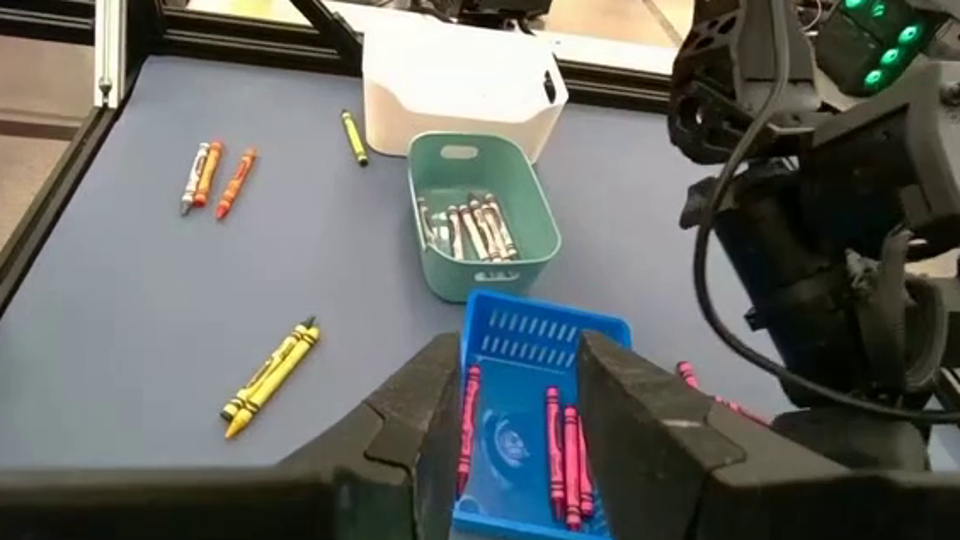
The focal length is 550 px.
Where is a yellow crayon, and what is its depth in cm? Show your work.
Pixel: (271, 382)
Edge pixels: (225, 437), (317, 327)
Size in the image = √((317 − 225)² + (437 − 327)²) = 143 px
Physical size ≈ 9.2 cm
Distance = focal length × physical size ÷ size in the image = 550 × 9.2 ÷ 143 = 35.4 cm
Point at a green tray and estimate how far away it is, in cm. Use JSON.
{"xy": [460, 162], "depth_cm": 50.7}
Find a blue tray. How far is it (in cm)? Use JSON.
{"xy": [521, 331], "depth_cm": 38.6}
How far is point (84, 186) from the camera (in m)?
0.446
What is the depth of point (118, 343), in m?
0.362
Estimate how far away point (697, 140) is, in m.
0.303
